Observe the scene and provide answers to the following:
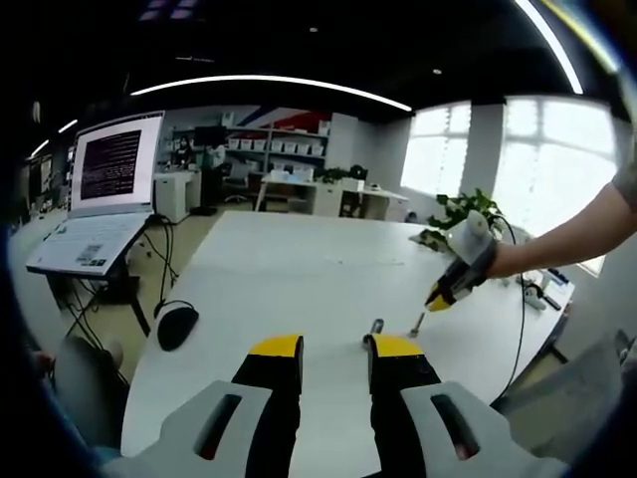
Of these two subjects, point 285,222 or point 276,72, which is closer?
point 285,222

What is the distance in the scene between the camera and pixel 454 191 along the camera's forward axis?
295.2 centimetres

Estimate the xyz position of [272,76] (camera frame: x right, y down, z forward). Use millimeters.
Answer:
(-1146, -3182, 2960)

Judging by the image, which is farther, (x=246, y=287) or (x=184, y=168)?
(x=184, y=168)

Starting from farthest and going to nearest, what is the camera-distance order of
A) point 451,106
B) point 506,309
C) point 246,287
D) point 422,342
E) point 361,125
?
point 361,125, point 451,106, point 506,309, point 246,287, point 422,342

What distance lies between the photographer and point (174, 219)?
266.4cm

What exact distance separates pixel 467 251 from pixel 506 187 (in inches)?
106.89

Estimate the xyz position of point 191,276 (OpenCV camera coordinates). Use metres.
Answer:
(-0.376, 0.089, 0.468)

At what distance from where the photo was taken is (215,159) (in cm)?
327.5

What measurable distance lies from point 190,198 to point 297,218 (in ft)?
10.763

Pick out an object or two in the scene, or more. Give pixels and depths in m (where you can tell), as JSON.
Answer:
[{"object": "laptop", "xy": [100, 199]}, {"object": "black mouse", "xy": [176, 327], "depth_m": 0.280}, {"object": "stud", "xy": [377, 326], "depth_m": 0.345}, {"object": "potted plant", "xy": [453, 211], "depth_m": 0.984}]

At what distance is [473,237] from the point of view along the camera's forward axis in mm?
265

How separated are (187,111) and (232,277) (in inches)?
255.19

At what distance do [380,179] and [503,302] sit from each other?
16.981ft

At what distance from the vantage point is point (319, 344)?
0.359 metres

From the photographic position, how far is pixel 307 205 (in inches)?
151.74

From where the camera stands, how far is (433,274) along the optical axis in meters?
0.715

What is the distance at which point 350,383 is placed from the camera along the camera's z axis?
0.282 metres
